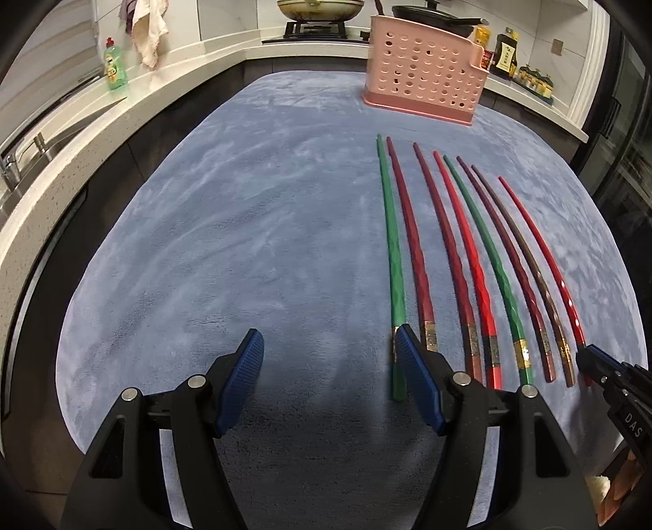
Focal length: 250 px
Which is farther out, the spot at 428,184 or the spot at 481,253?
spot at 428,184
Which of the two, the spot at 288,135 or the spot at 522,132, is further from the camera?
spot at 522,132
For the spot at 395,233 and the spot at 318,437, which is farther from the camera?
spot at 395,233
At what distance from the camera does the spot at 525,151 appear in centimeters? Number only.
29.9
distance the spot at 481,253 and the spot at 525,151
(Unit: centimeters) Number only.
32.5
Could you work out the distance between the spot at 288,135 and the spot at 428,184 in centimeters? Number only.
14.9
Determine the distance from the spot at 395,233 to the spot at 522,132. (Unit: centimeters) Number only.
51.3
